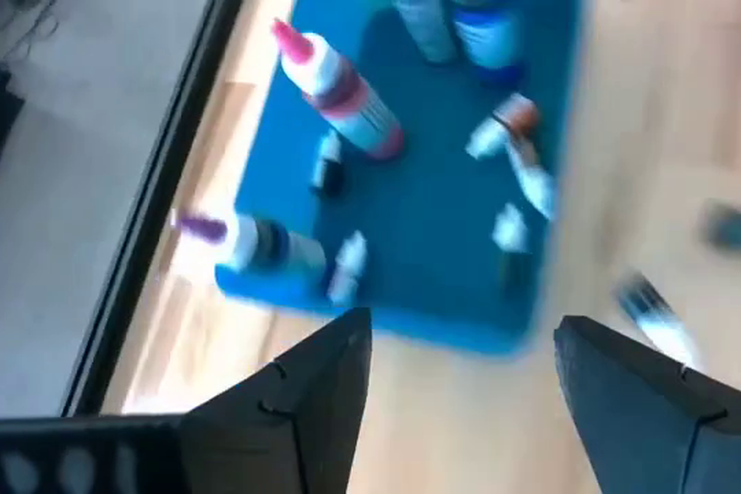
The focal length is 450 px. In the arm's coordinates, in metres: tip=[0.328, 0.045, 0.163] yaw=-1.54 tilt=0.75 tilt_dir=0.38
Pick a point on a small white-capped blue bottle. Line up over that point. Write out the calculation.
Small white-capped blue bottle: pixel (485, 19)
Spot straight below the gripper: (532, 375)
Offset right in the picture ~ -0.003 m
Offset up in the picture ~ 0.195 m
Picture right, in the arm's axes = (cos(yaw), sin(yaw)) = (cos(-1.54), sin(-1.54)) = (0.031, -1.000)
Picture up, in the arm's axes = (-sin(yaw), cos(yaw)) = (1.000, 0.031)
Move = offset right * picture right + offset up * picture up = -0.003 * (0.031, -1.000) + 0.195 * (1.000, 0.031) = (0.195, 0.009) m
Goal = tip + move = (0.328, 0.045) + (0.195, 0.009) = (0.523, 0.054) m
Length of the move = sqrt(0.195**2 + 0.009**2) = 0.195 m
Lined up before moving (within 0.02 m)? 0.195 >= 0.02, so no
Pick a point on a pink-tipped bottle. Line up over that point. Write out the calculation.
Pink-tipped bottle: pixel (338, 93)
Spot straight below the gripper: (532, 375)
Offset right in the picture ~ -0.090 m
Offset up in the picture ~ 0.156 m
Picture right, in the arm's axes = (cos(yaw), sin(yaw)) = (cos(-1.54), sin(-1.54)) = (0.031, -1.000)
Picture up, in the arm's axes = (-sin(yaw), cos(yaw)) = (1.000, 0.031)
Move = offset right * picture right + offset up * picture up = -0.090 * (0.031, -1.000) + 0.156 * (1.000, 0.031) = (0.153, 0.095) m
Goal = tip + move = (0.328, 0.045) + (0.153, 0.095) = (0.481, 0.140) m
Length of the move = sqrt(0.153**2 + 0.095**2) = 0.180 m
Lined up before moving (within 0.02 m)? 0.180 >= 0.02, so no
